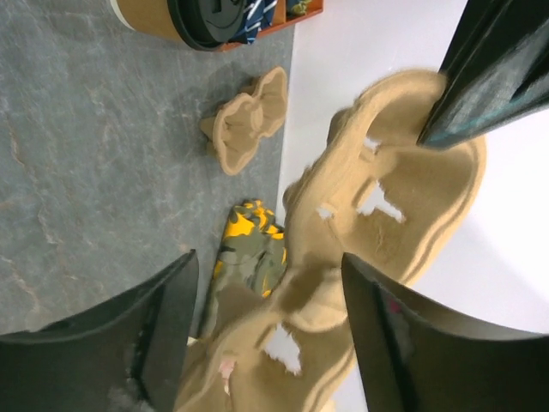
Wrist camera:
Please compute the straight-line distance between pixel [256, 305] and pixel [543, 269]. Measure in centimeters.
67.9 centimeters

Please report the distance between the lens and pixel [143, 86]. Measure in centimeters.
36.9 centimeters

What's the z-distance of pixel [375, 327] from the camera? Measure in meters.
0.085 meters

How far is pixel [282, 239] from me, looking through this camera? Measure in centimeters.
79.3 centimeters

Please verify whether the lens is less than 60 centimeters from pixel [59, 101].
Yes

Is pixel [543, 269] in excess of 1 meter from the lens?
No

